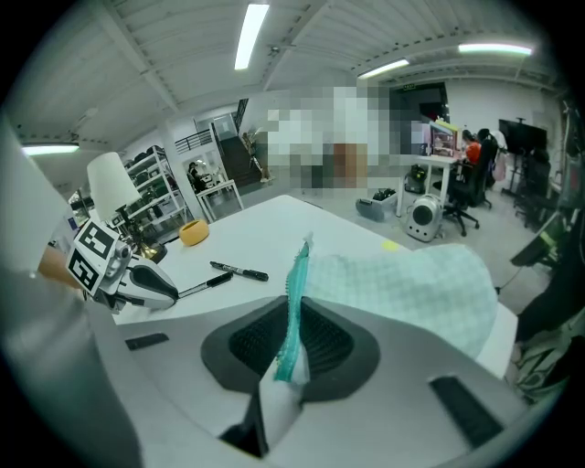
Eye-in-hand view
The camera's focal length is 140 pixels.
Is the point at x=323, y=235 nearer to the camera than the point at x=295, y=256, or the other way round?

The point at x=295, y=256

the depth at the point at x=366, y=233, in cm?

24 cm

How far away from the viewer does the point at x=272, y=245 sit, in cm?

29 cm

Can you measure the point at x=366, y=233 to the point at x=327, y=249, in cm?

9 cm

please estimate depth for the point at x=409, y=160
I need it in cm.

109 cm

From the camera, how far is the point at x=327, y=249, in cm?

23 cm

Checking: how far is the point at x=180, y=287 from my camera right now, in cm?

23 cm

